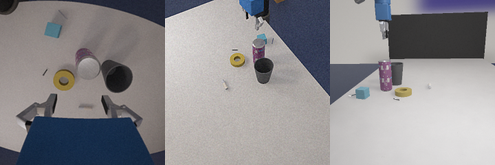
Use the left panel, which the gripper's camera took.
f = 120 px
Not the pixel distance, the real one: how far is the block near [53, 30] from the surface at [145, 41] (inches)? Around 12.0 inches.
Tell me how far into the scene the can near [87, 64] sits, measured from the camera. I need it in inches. Looks like 9.1 inches.
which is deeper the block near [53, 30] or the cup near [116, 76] The cup.
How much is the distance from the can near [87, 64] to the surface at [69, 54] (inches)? Looks like 5.5 inches.
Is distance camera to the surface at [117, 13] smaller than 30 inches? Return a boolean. true
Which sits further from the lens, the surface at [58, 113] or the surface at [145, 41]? I think the surface at [58, 113].
